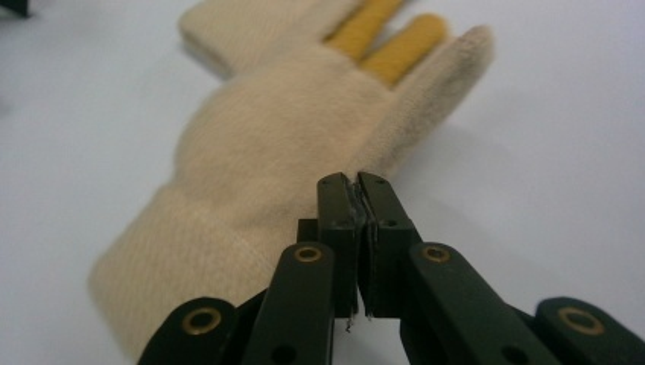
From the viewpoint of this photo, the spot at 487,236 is 12.8 cm away.
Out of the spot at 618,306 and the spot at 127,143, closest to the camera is the spot at 618,306.
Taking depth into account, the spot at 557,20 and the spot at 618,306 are 14.9 cm apart.
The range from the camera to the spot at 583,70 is 16.2 cm.
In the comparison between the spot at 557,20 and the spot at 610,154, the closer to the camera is the spot at 610,154.
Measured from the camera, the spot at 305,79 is 15.7 cm away.
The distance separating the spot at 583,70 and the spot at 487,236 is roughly 10.6 cm.
